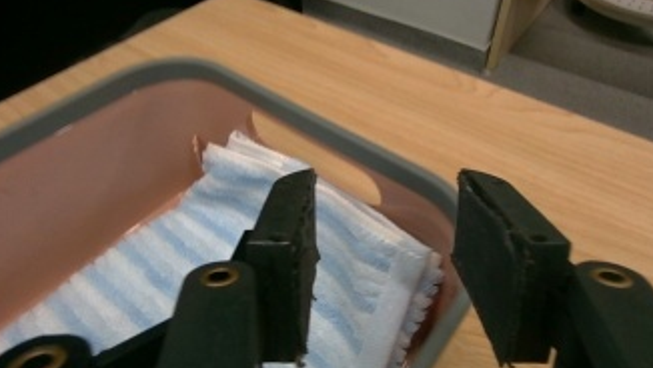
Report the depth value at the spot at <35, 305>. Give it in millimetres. 227 mm
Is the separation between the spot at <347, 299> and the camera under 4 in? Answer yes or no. no
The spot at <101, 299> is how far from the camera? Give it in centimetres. 20.4 cm
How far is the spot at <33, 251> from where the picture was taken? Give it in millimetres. 220 mm
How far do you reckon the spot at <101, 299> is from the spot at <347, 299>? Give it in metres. 0.115 m
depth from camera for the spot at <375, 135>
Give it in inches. 12.1 in
